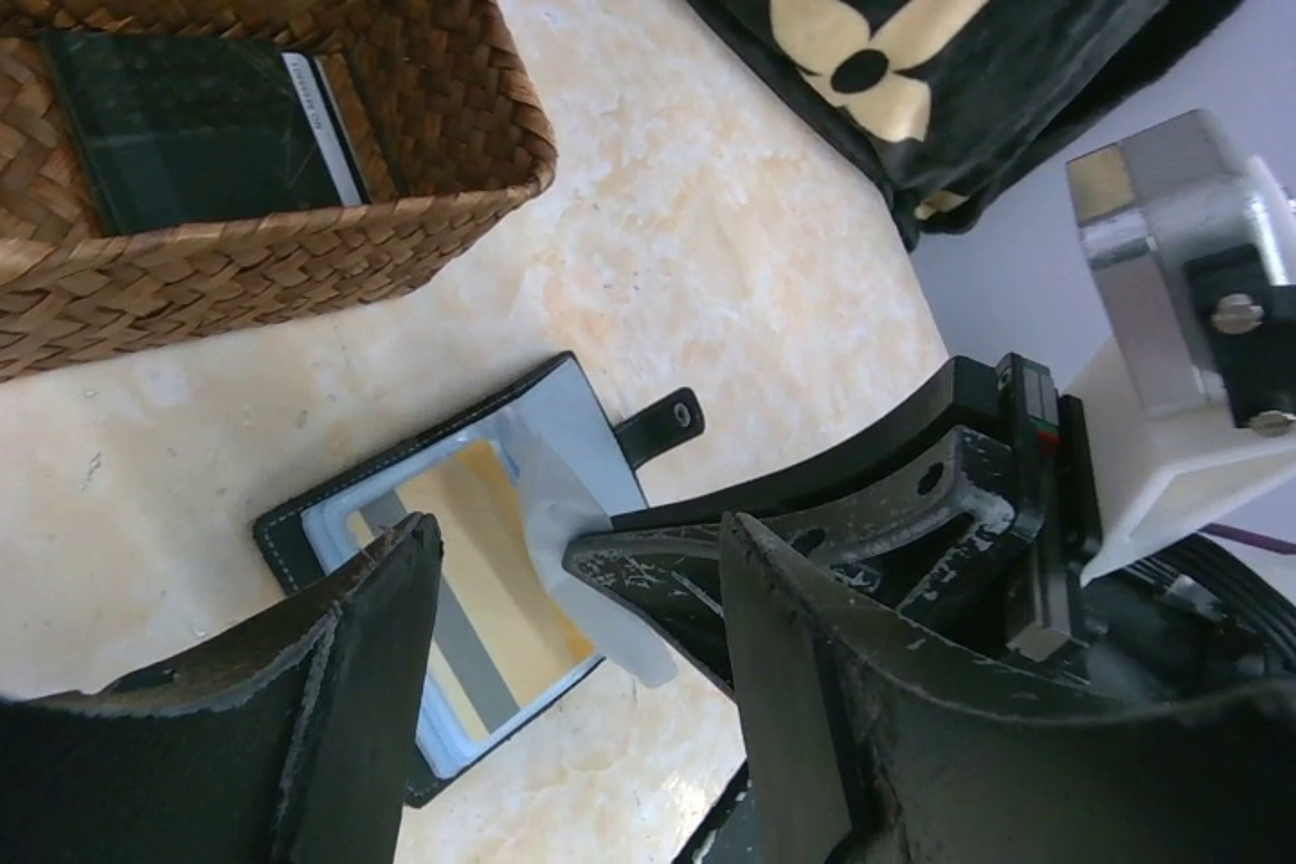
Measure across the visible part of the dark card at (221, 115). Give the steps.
Real span ≈ 7.3 cm
Endpoints: (72, 135), (304, 104)
Span in the image = √((304 - 72)² + (135 - 104)²) = 234 px
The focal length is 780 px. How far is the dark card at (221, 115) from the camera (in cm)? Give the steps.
Distance from the camera = focal length · real span / span in the image = 780 · 7.3 / 234 = 24.3 cm
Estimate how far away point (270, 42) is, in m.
0.261
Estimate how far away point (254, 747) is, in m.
0.065
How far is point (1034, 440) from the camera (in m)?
0.160
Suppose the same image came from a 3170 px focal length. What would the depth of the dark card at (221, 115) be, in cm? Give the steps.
Distance from the camera = focal length · real span / span in the image = 3170 · 7.3 / 234 = 98.9 cm
